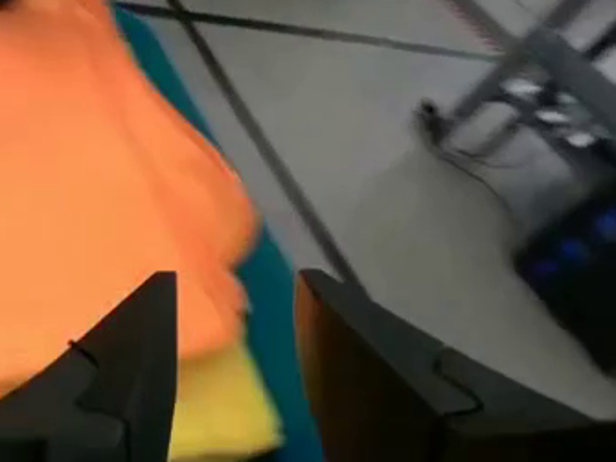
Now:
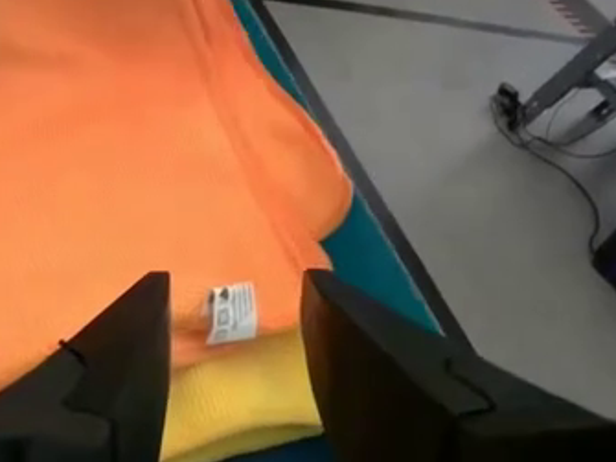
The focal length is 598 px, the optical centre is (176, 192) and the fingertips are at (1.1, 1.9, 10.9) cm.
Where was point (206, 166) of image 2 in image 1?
[119, 200]
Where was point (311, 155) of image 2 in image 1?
[218, 187]
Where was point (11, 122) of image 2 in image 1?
out of view
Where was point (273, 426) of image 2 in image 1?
[188, 459]
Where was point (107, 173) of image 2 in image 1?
[17, 210]
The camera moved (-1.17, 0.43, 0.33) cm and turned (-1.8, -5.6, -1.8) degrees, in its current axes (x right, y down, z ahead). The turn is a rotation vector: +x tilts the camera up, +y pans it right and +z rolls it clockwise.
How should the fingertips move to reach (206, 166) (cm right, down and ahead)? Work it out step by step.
In image 1: (119, 200)
Lens distortion: small
Corrected for the turn = (119, 200) rotated by (1.8, 5.6, 1.8) degrees = (178, 180)
Shift in x = 178 - 206 = -28 px
Pixels from centre = 178 - 176 = 2 px
Depth = (focal length * move right - pixels from centre * move ahead) / shift = (598 * (-1.17) - 2 * 0.33) / (-28) = (-699.66 - 0.66) / (-28) = -700.32 / (-28) = 25.0 cm
Right of the camera = (x - centre x) * depth / focal length = (206 - 176) * 25.0 / 598 = 1.3 cm
Down from the camera = (y - centre y) * depth / focal length = (166 - 192) * 25.0 / 598 = -1.1 cm
Offset = (right, down, depth) - fingertips = (1.3, -1.1, 25.0) - (1.1, 1.9, 10.9) = (0.2, -3.0, 14.1) cm
If I closed now, would that point be between the fingertips? no
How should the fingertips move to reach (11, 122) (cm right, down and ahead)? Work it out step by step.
In image 1: out of view, so can't triangulate
Depth ~ 21.6 cm
Right of the camera = (x - centre x) * depth / focal length = (11 - 176) * 21.6 / 598 = -6.0 cm
Down from the camera = (y - centre y) * depth / focal length = (122 - 192) * 21.6 / 598 = -2.5 cm
Offset = (right, down, depth) - fingertips = (-6.0, -2.5, 21.6) - (1.1, 1.9, 10.9) = (-7.1, -4.4, 10.7) cm
If I closed now, would that point be between the fingertips? no
